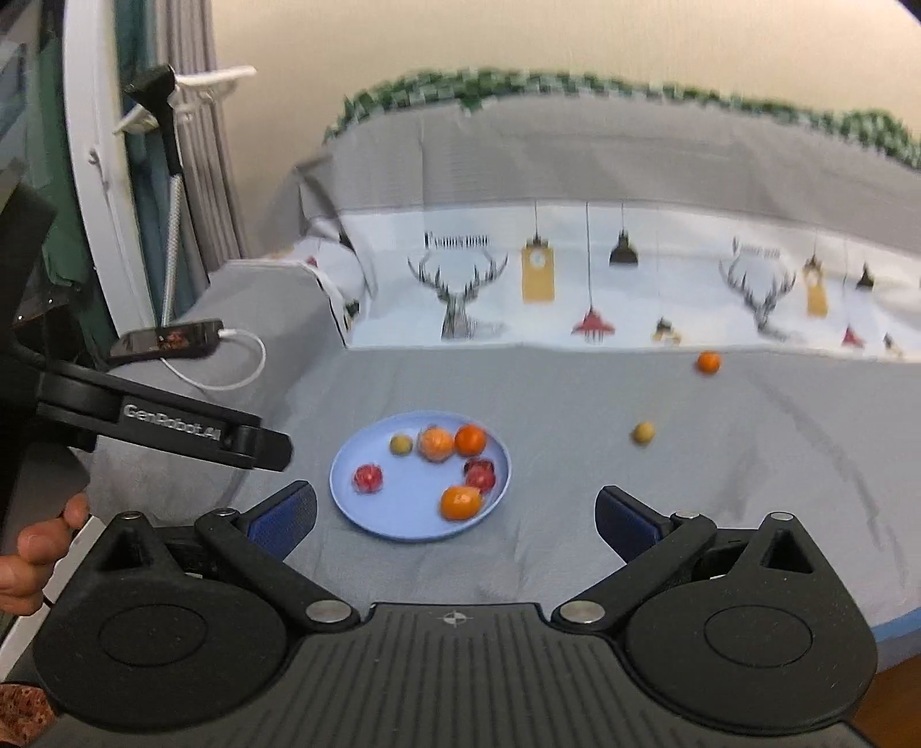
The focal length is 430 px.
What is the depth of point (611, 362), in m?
0.66
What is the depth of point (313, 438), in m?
0.56
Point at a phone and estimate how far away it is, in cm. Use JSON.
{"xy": [193, 339], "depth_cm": 45.3}
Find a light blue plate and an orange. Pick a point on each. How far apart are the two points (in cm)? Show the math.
Light blue plate: pixel (401, 510), depth ≈ 43.9 cm
Orange: pixel (461, 502), depth ≈ 41.5 cm
Gap across the image ≈ 6.5 cm
Depth gap = 43.9 − 41.5 = 2.4 cm
Straight-line distance = √(gap across the image² + depth gap²) = √(6.5² + 2.4²) = 6.9 cm
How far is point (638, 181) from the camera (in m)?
0.70
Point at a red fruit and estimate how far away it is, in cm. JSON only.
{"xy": [369, 476], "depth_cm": 45.3}
